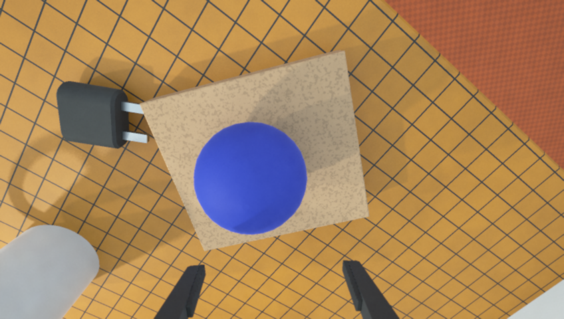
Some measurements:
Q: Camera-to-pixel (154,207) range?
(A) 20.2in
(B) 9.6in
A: B
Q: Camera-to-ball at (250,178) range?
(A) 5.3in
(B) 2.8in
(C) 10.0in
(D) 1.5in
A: A
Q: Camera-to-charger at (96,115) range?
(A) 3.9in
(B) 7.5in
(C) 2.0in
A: B
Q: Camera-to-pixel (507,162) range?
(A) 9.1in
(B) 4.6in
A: A
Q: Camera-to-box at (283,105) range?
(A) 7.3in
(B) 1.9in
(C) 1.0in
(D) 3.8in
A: A
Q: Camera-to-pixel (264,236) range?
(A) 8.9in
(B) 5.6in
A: A
